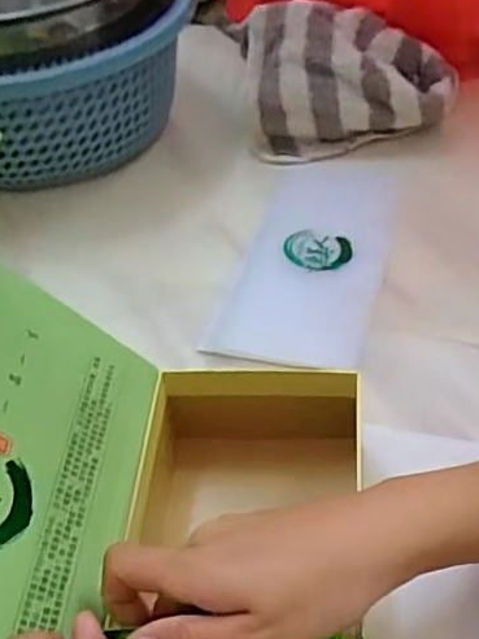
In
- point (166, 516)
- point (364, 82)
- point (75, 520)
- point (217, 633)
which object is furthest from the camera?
point (364, 82)

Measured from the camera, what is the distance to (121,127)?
679 mm

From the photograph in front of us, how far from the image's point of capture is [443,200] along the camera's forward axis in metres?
0.650

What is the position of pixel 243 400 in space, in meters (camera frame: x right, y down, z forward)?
(0.003, 0.050, 0.441)

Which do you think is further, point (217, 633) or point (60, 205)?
point (60, 205)

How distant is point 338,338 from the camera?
0.521 meters

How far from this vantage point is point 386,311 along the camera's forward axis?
0.546 meters

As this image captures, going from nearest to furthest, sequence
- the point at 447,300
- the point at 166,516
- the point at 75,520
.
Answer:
the point at 75,520 → the point at 166,516 → the point at 447,300

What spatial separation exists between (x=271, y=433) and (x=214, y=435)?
1.45 inches

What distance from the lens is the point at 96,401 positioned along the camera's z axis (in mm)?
384

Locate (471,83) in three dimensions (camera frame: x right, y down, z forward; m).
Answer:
(0.235, -0.232, 0.762)

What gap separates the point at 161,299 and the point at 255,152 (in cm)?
20.4

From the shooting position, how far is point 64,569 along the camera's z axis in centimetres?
32.1

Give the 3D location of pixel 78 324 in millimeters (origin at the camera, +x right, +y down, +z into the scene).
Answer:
(-84, 5, 406)

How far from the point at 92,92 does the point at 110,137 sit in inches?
2.02

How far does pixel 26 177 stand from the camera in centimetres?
67.9

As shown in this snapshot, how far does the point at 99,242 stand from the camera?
0.650 meters

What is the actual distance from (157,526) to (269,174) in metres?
0.363

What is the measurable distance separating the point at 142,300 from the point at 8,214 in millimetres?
166

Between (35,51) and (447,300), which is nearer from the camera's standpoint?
(447,300)

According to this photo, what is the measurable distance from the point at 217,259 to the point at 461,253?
0.200 metres

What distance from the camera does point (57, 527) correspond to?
32.9cm

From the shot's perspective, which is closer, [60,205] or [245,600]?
[245,600]
